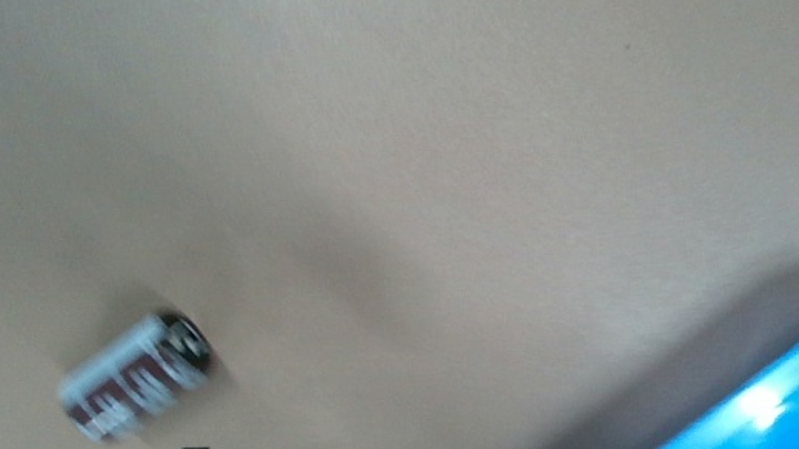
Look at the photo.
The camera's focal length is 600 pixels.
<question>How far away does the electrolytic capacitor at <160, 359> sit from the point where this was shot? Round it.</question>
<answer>~21 cm</answer>
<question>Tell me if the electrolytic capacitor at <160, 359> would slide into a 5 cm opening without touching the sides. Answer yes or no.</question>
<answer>Yes</answer>
